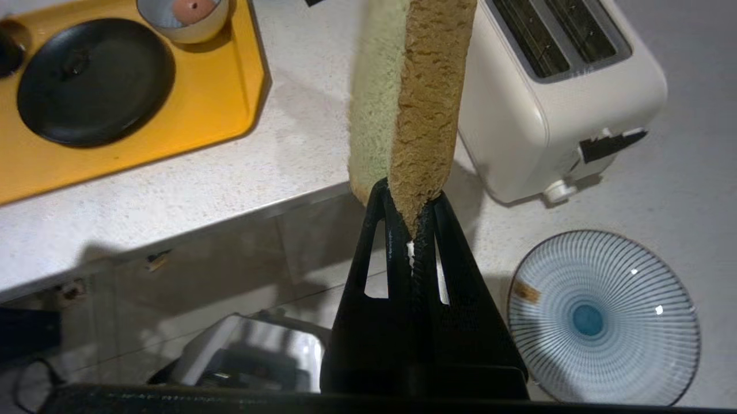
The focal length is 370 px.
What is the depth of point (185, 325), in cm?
125.9
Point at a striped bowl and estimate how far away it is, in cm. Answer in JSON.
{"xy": [602, 312], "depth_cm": 38.7}
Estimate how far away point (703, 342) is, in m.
0.375
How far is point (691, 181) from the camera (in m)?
0.436
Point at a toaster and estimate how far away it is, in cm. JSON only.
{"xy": [566, 88], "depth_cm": 29.4}
